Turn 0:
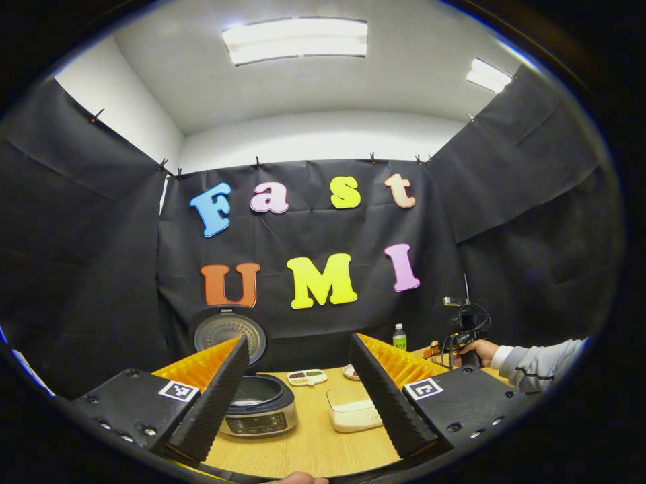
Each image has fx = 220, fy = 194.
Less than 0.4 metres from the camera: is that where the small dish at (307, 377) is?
no

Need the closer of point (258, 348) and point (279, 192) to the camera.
Point (258, 348) is in front.

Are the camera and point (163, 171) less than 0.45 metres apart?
no

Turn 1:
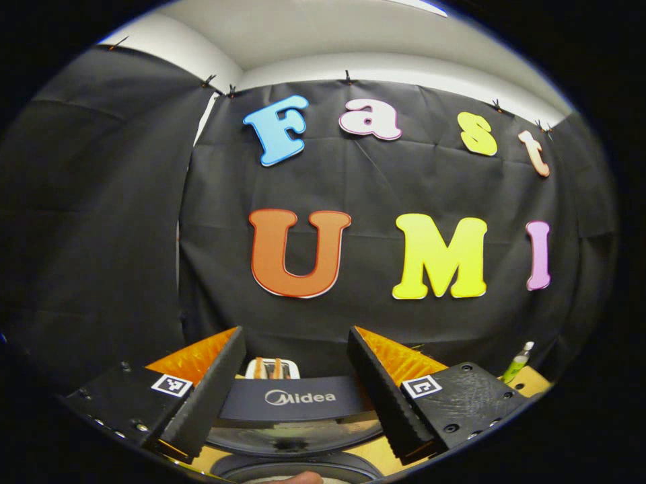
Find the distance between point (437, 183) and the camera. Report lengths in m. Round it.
It's roughly 0.6 metres from the lens.

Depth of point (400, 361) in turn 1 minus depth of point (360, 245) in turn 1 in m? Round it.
Approximately -0.5 metres.

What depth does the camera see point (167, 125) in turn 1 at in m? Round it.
That's 0.5 metres.

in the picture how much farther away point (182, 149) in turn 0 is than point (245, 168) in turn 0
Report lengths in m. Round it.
Estimated 0.6 metres.

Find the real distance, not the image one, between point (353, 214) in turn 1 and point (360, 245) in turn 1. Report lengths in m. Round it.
Estimated: 0.1 metres.

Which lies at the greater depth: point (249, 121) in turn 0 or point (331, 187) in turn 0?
Point (249, 121) in turn 0 is the more distant one.

